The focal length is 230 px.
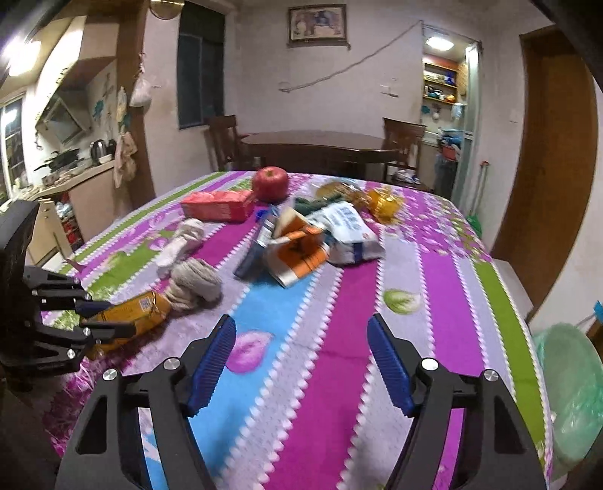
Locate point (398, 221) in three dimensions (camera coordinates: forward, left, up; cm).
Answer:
(39.6, -17.9, 6.5)

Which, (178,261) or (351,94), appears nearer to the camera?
(178,261)

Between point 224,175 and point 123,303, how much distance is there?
612 millimetres

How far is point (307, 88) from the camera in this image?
6.160ft

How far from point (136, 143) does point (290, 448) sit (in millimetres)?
1798

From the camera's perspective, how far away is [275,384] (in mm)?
153

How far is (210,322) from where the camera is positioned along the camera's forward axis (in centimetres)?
20.2

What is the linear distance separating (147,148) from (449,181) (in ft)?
10.572

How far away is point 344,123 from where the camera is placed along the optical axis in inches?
78.42

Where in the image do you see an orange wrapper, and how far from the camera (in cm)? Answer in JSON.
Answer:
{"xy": [297, 252], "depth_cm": 27.6}

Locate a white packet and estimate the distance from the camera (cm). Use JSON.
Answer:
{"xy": [350, 230], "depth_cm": 28.1}

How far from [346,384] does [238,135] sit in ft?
7.623

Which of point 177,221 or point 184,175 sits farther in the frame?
point 184,175

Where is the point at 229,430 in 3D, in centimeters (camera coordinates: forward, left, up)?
(11.9, 4.9, -11.8)

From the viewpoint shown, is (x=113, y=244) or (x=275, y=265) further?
(x=113, y=244)

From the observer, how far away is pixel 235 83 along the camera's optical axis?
1.934 metres

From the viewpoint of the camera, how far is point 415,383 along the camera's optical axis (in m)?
0.064

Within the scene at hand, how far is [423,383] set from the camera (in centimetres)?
6.3

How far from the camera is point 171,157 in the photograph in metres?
1.475

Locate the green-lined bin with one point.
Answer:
(566, 396)
